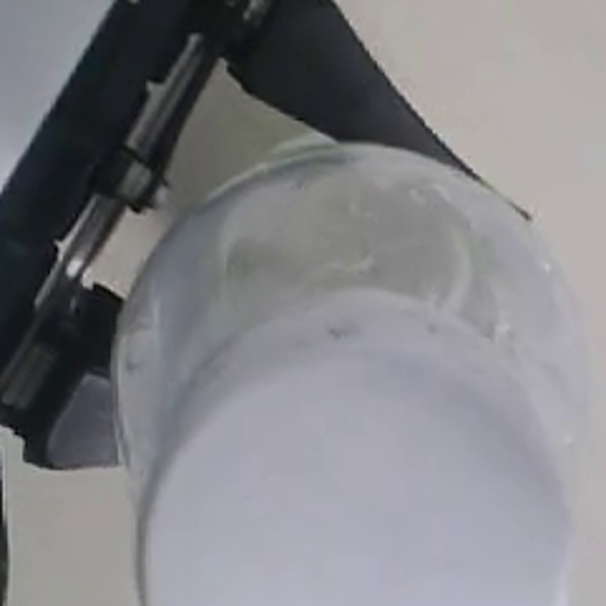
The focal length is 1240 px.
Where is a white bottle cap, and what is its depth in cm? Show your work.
Position in the image: (353, 551)
Endpoints: (142, 539), (569, 539)
Span in the image = 569 − 142 = 427 px
Physical span ≈ 3.9 cm
Distance = focal length × physical span / span in the image = 1240 × 3.9 / 427 = 11.3 cm
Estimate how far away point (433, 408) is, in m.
0.116
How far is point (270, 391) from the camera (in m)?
0.116
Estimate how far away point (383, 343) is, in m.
0.120
